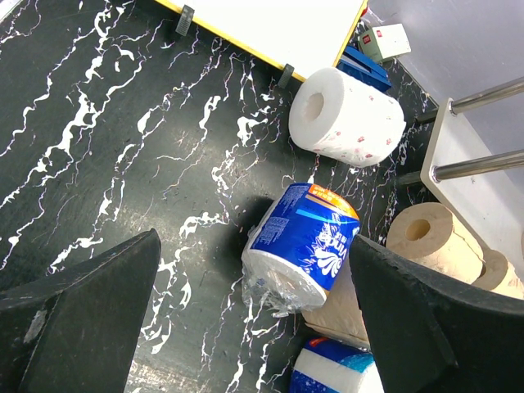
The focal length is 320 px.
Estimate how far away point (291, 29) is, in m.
0.415
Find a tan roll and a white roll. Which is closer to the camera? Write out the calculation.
Tan roll: at (426, 235), depth ≈ 48.3 cm
White roll: at (342, 120), depth ≈ 38.2 cm
Compare the depths: 38.2 < 48.3
Closer: white roll
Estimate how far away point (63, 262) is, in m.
0.294
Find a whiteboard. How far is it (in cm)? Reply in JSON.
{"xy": [303, 34], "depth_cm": 42.3}
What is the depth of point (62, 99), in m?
0.310
